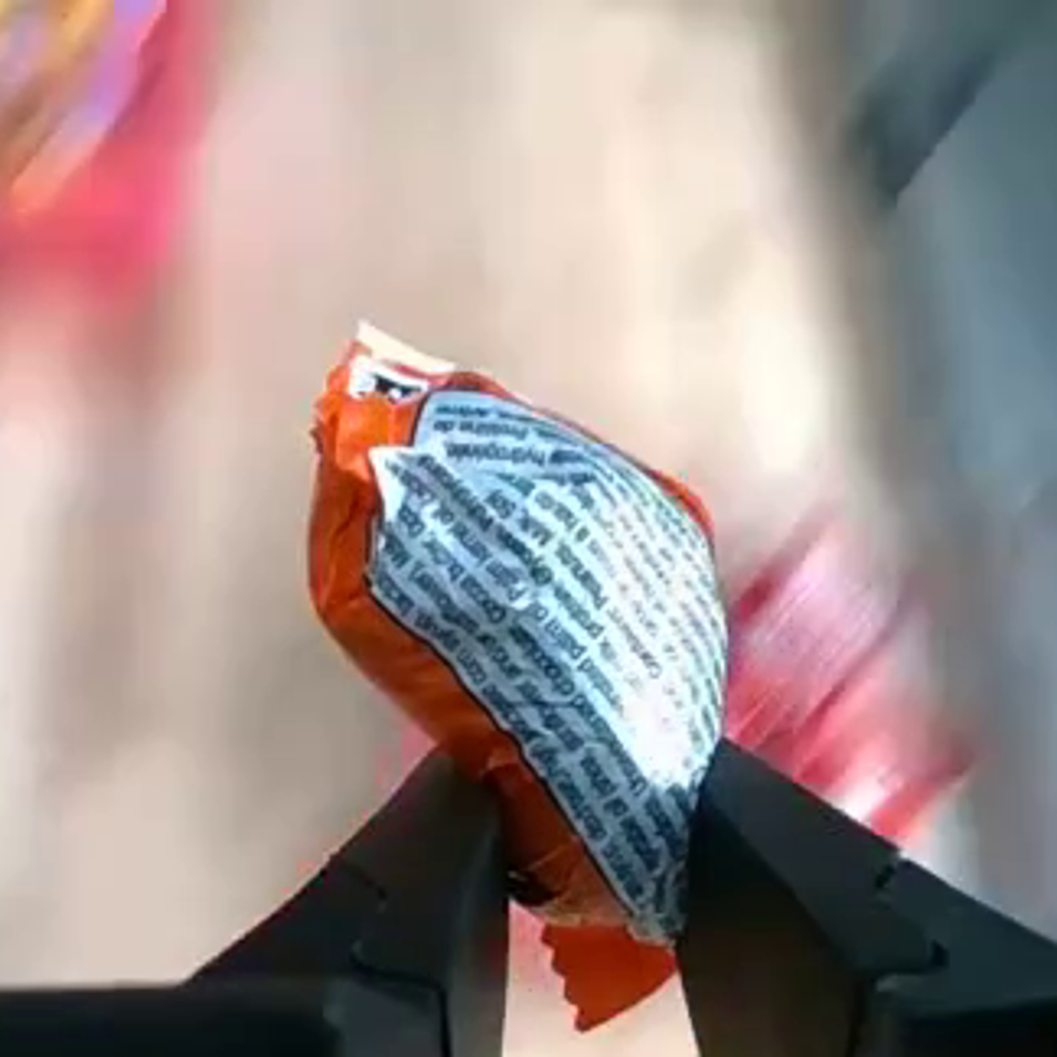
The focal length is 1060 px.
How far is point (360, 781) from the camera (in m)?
0.369
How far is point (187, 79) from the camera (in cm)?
46.9
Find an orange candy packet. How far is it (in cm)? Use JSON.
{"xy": [504, 543], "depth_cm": 8.6}
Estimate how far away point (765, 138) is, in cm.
60.9
